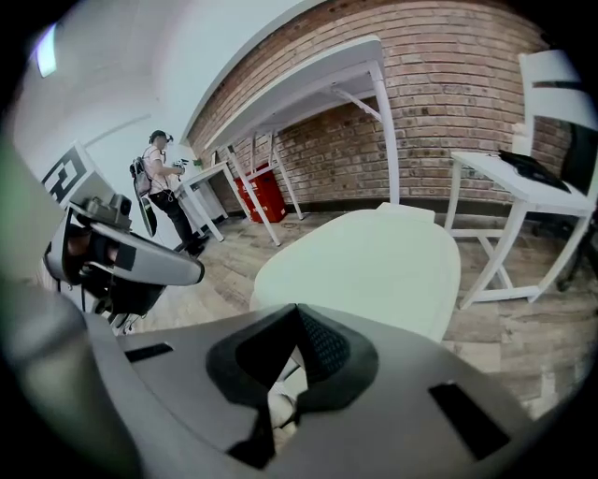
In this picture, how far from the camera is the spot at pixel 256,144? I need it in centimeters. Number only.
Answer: 107.9
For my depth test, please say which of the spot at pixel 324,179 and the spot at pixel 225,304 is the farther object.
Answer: spot at pixel 324,179
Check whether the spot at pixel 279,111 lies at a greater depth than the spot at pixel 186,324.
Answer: no
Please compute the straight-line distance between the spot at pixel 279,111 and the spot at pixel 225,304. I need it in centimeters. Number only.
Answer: 95.6
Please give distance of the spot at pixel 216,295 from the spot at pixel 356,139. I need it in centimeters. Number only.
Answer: 128.8
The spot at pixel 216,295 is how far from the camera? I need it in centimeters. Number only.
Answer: 77.1
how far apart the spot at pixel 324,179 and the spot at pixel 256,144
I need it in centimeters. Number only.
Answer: 68.5
